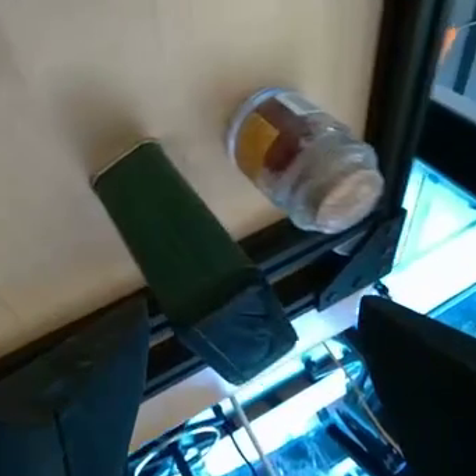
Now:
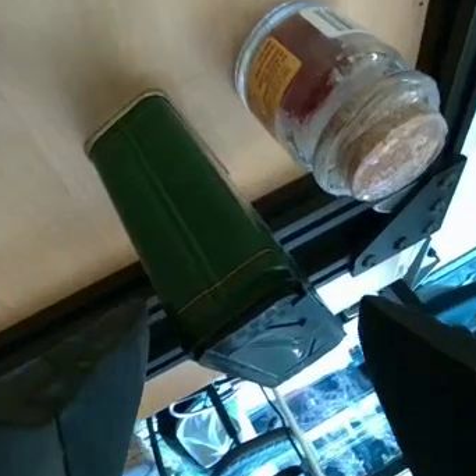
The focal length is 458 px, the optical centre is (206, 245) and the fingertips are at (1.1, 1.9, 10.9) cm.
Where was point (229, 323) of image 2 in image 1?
[211, 306]
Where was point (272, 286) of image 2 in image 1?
[244, 277]
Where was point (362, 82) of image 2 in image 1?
[321, 147]
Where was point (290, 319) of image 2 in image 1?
[256, 311]
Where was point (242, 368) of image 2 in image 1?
[218, 356]
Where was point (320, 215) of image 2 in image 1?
[291, 253]
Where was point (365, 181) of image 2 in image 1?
[325, 217]
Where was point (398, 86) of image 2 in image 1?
[348, 151]
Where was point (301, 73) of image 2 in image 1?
[278, 139]
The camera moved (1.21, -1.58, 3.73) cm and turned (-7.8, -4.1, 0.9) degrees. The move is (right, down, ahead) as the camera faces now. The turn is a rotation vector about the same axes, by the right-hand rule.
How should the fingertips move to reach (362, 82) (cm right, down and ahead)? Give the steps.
Match in image 1: (321, 147)
Lens distortion: small
With the camera's turn undone = (321, 147) rotated by (7.8, 4.1, -0.9) degrees = (360, 74)
Disparity in y = 74 − 82 = -8 px, too small to triangulate
Estimated depth ≈ 12.1 cm
Right of the camera = (x − centre x) × depth / focal length = (362 − 206) × 12.1 / 458 = 4.1 cm
Down from the camera = (y − centre y) × depth / focal length = (82 − 245) × 12.1 / 458 = -4.3 cm
From the fingertips = (right, down, depth) − fingertips = (4.1, -4.3, 12.1) − (1.1, 1.9, 10.9) = (3.0, -6.2, 1.2) cm
Between the fingers? no
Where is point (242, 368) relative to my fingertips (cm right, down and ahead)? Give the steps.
Match in image 1: (218, 356)
Lens distortion: small
With the camera's turn undone = (218, 356) rotated by (7.8, 4.1, -0.9) degrees = (252, 292)
Disparity in y = 292 − 368 = -76 px
Pixels from centre = 292 − 245 = 47 px
Depth = (focal length × move down − pixels from centre × move ahead) / disparity = (458 × (-1.58) − 47 × 3.73) / (-76) = (-723.64 − 175.31) / (-76) = -898.95 / (-76) = 11.8 cm
Right of the camera = (x − centre x) × depth / focal length = (242 − 206) × 11.8 / 458 = 0.9 cm
Down from the camera = (y − centre y) × depth / focal length = (368 − 245) × 11.8 / 458 = 3.2 cm
From the fingertips = (right, down, depth) − fingertips = (0.9, 3.2, 11.8) − (1.1, 1.9, 10.9) = (-0.2, 1.3, 0.9) cm
Between the fingers? maybe
